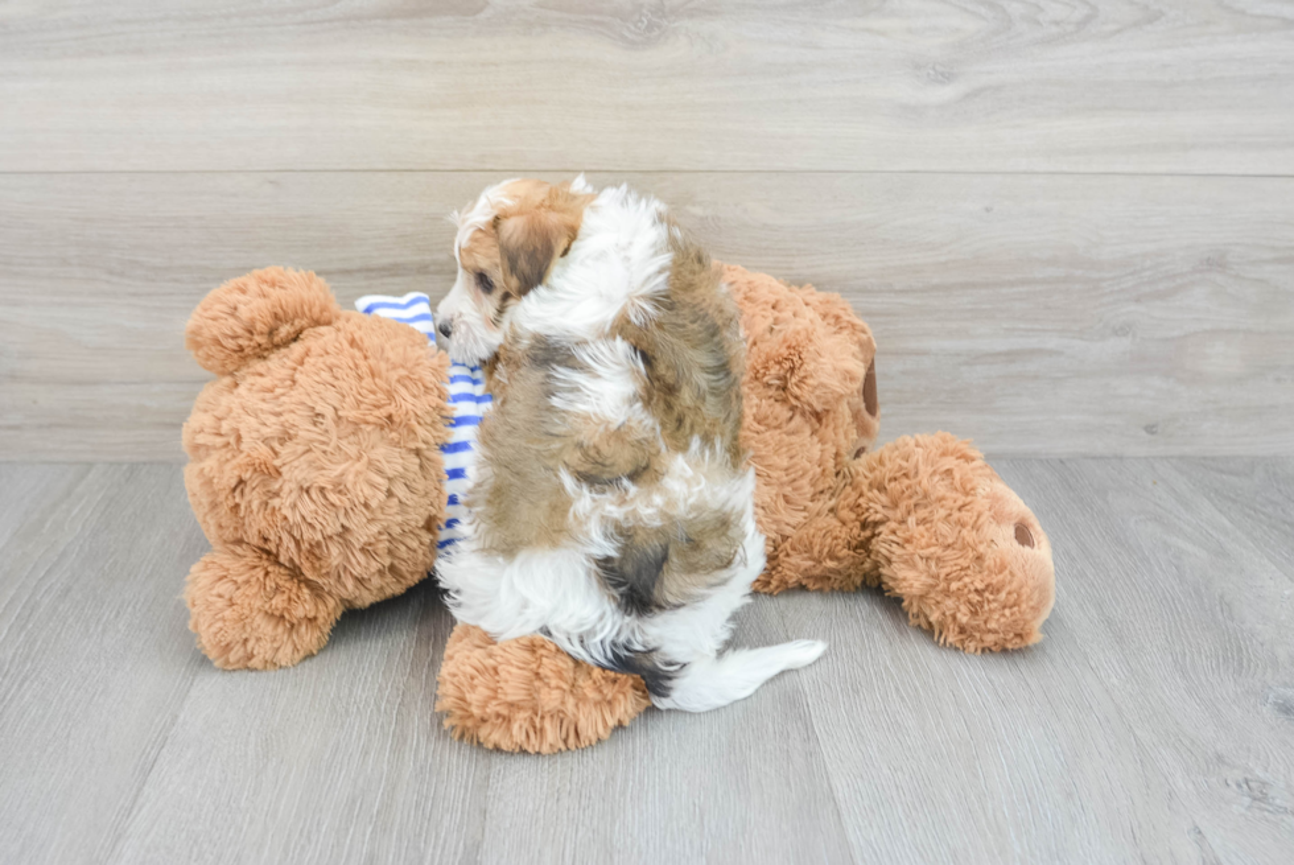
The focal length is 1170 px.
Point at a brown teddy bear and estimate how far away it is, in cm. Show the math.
Position in the image: (376, 497)
Edges: (185, 477), (1037, 523)
Size in pixels = √((1037 - 185)² + (523 - 477)²) = 853 px
Actual size ≈ 42.2 cm
Depth = focal length × actual size / size in pixels = 1170 × 42.2 / 853 = 57.9 cm
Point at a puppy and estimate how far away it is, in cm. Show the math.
Position in the image: (608, 441)
Edges: (548, 184), (667, 707)
Size in pixels = √((667 - 548)² + (707 - 184)²) = 536 px
Actual size ≈ 24.6 cm
Depth = focal length × actual size / size in pixels = 1170 × 24.6 / 536 = 53.7 cm
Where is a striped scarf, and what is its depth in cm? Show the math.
Position in the image: (458, 400)
Edges: (411, 292), (464, 535)
Size in pixels = √((464 - 411)² + (535 - 292)²) = 249 px
Actual size ≈ 12.3 cm
Depth = focal length × actual size / size in pixels = 1170 × 12.3 / 249 = 57.8 cm
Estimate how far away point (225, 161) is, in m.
0.690
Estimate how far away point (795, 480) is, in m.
0.634
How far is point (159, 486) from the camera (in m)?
0.753
